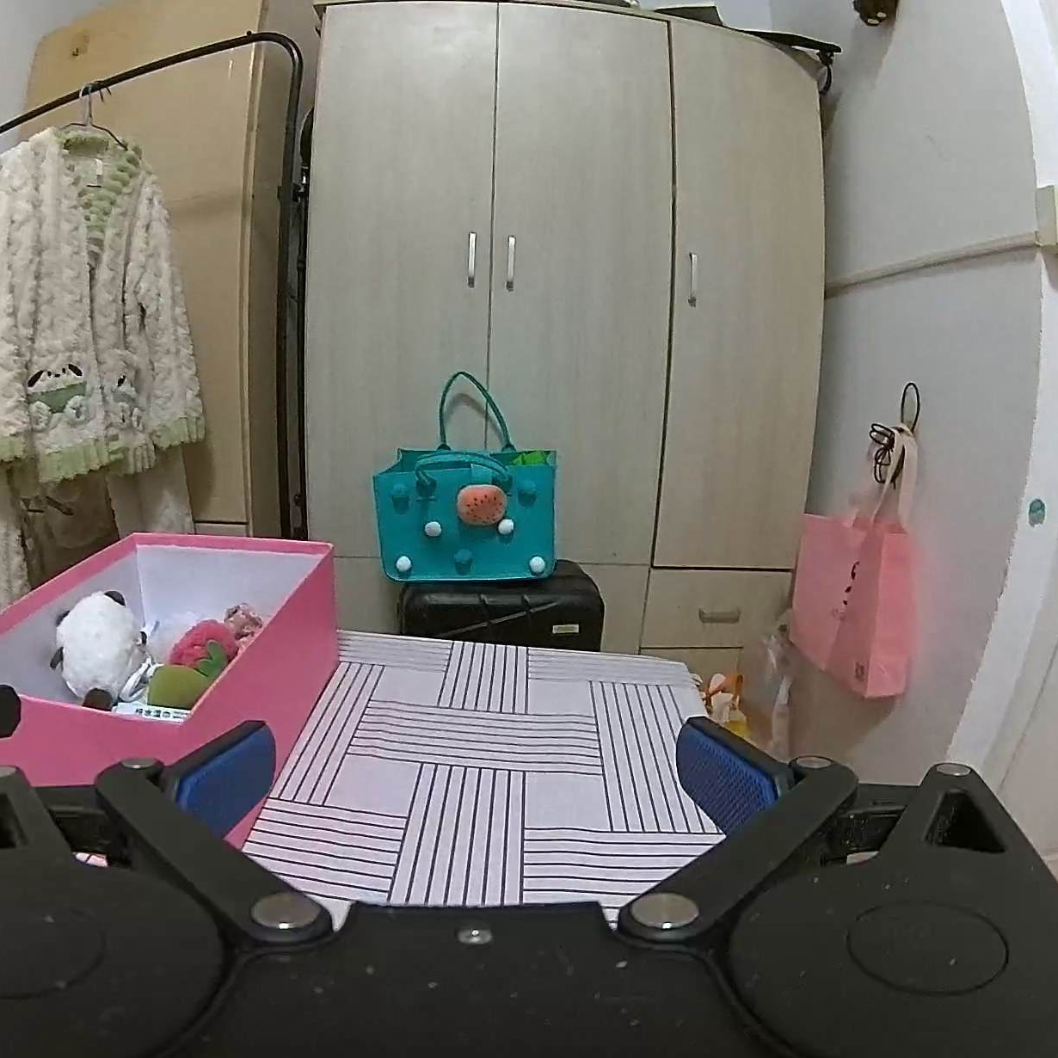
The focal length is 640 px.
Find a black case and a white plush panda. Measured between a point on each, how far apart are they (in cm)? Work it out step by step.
Black case: pixel (500, 606), depth ≈ 106.7 cm
White plush panda: pixel (95, 639), depth ≈ 41.1 cm
Difference across the image ≈ 32.2 cm
Depth difference = 106.7 − 41.1 = 65.6 cm
Straight-line distance = √(difference across the image² + depth difference²) = √(32.2² + 65.6²) = 73.1 cm
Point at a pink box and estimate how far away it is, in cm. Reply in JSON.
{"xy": [276, 623], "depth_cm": 38.8}
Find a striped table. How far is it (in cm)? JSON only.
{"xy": [483, 761], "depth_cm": 43.5}
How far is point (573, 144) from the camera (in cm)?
99.6
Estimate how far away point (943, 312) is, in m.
0.722
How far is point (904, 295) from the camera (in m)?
0.833
